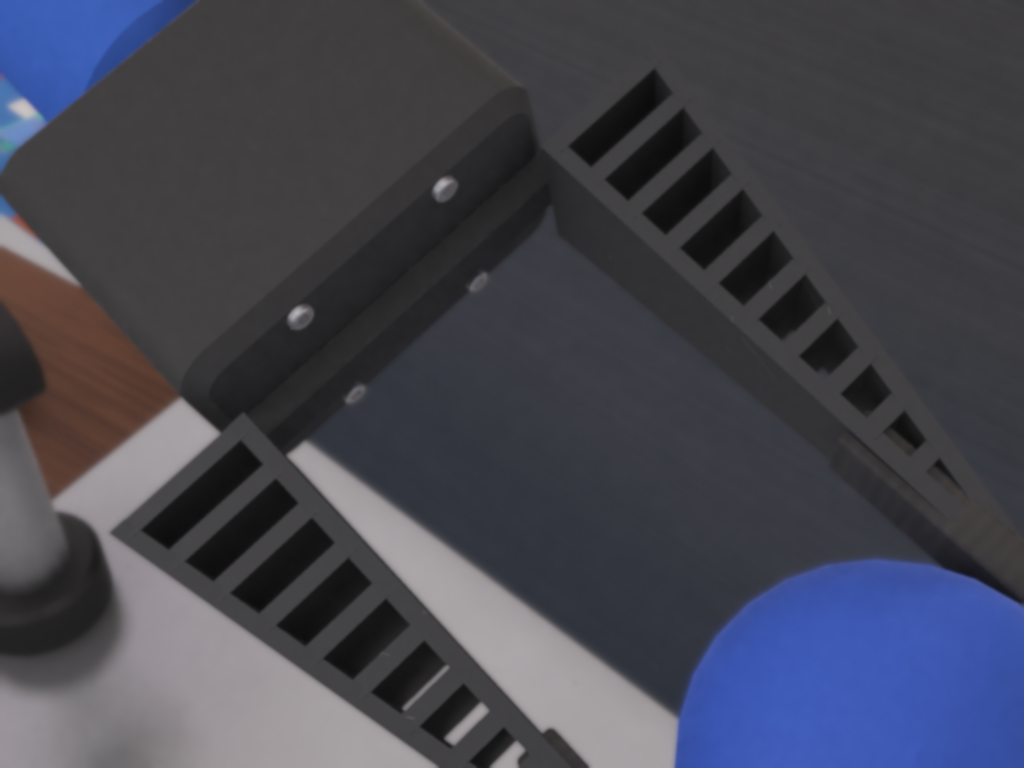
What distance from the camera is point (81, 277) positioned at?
0.717ft

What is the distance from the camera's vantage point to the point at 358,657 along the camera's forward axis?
0.693 ft

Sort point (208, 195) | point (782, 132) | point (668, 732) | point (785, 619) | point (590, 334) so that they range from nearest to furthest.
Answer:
point (785, 619) → point (208, 195) → point (668, 732) → point (782, 132) → point (590, 334)

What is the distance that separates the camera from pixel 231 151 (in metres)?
0.219

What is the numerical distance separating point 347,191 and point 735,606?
811mm

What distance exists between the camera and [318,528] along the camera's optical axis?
0.209 metres

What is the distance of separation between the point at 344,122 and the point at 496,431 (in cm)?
86.7

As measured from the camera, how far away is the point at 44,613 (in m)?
0.619

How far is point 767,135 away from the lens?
0.707m

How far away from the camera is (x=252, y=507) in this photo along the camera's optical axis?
0.680 ft

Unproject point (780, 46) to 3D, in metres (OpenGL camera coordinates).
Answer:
(0.146, 0.183, -0.670)

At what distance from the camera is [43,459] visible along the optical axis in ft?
2.425

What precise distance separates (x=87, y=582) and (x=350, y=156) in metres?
0.481

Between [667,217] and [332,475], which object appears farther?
[332,475]

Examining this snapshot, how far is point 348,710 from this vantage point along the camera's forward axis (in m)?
0.618

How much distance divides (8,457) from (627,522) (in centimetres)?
55.6

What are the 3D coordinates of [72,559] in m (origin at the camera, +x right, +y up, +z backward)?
(-0.229, -0.091, -0.641)

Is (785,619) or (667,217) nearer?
(785,619)

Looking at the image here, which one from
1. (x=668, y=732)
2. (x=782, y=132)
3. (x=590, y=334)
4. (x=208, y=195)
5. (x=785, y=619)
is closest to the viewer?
(x=785, y=619)

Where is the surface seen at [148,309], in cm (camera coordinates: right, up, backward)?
(-6.2, 1.3, -21.0)

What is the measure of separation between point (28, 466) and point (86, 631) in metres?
0.107

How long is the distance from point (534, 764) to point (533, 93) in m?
0.682

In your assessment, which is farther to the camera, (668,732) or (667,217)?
(668,732)
